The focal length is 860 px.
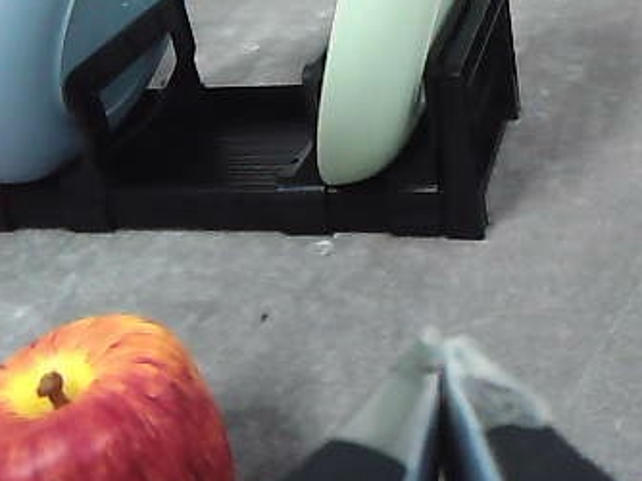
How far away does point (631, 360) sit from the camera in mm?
286

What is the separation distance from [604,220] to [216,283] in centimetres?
16.6

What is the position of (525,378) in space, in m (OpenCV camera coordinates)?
(0.069, 0.047, 0.292)

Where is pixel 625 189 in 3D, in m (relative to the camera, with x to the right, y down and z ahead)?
(0.133, -0.022, 0.367)

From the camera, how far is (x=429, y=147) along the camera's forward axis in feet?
1.17

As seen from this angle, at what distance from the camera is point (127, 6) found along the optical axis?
421 mm

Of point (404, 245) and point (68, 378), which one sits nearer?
point (68, 378)

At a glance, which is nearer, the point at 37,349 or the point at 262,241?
the point at 37,349

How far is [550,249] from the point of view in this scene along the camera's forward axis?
345 millimetres

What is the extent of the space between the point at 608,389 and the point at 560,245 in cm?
8.2

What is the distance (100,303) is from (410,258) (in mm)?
131

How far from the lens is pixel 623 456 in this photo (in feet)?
0.84

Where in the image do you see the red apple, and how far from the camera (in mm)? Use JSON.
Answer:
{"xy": [87, 428], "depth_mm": 229}

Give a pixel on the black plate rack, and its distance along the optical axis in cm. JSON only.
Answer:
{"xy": [200, 168], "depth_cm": 45.4}

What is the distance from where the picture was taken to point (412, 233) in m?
0.37

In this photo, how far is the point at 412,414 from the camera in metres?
0.10

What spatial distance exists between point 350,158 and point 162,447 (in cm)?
14.6

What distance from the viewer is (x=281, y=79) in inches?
21.36

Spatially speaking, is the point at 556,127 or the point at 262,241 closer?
the point at 262,241
